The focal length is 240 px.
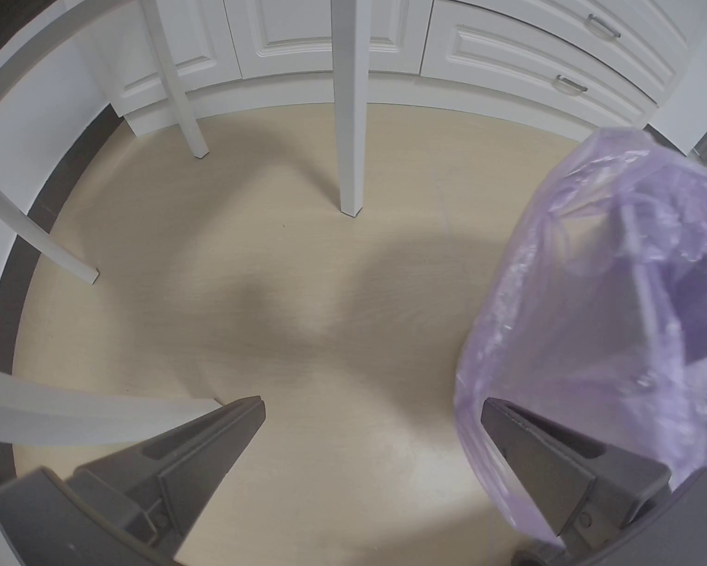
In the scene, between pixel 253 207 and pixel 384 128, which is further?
pixel 384 128

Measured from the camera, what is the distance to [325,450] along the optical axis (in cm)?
23.4

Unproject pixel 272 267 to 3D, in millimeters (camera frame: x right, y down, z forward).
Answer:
(-111, -21, 324)

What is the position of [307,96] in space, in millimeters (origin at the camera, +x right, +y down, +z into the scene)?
(-117, -449, 491)

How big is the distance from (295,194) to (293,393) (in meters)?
0.30

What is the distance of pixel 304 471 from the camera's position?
0.733 ft

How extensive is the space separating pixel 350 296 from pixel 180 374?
246 millimetres

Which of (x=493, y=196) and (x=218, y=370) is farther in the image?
(x=493, y=196)

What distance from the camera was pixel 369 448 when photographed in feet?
0.77

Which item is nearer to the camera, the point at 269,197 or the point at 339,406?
the point at 339,406

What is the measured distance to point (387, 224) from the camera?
1.158ft

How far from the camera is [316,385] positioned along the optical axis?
0.26 meters

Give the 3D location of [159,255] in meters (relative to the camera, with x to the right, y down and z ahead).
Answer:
(-0.322, -0.045, 0.337)

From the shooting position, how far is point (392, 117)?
1.582 ft

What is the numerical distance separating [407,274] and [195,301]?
296 mm

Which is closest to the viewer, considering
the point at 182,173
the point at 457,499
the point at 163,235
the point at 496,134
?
the point at 457,499

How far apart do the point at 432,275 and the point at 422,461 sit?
0.766 ft

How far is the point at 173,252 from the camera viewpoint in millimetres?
339

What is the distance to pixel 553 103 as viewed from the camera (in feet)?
1.36

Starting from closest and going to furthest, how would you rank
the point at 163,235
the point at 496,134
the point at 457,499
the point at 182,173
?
the point at 457,499
the point at 163,235
the point at 182,173
the point at 496,134

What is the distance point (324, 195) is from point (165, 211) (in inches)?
12.01

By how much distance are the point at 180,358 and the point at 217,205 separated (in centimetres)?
25.3

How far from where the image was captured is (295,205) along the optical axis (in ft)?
1.21
